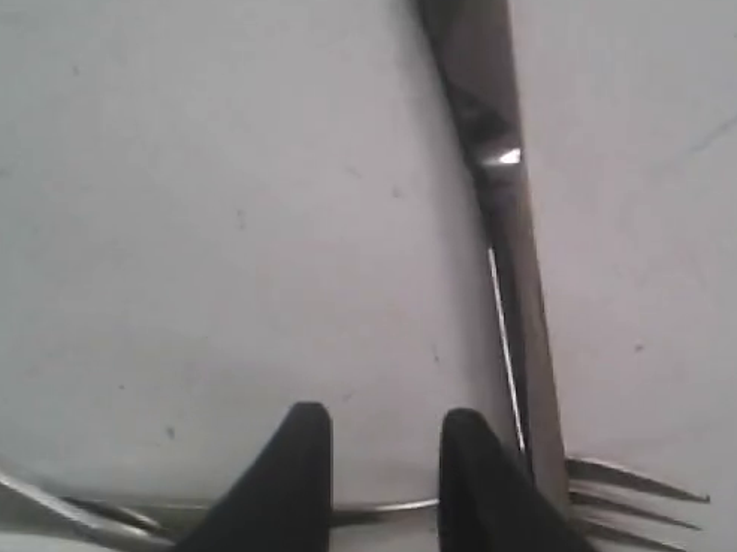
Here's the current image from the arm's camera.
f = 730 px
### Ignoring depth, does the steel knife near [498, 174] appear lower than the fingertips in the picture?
No

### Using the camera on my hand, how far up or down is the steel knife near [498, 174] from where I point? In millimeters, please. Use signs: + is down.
-46

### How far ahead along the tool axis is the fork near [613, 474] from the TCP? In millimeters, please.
51

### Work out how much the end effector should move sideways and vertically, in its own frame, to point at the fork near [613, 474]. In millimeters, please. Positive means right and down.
53, 28

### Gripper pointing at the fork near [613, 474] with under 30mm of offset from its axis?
No

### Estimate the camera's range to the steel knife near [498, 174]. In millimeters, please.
143

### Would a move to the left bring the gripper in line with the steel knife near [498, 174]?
No

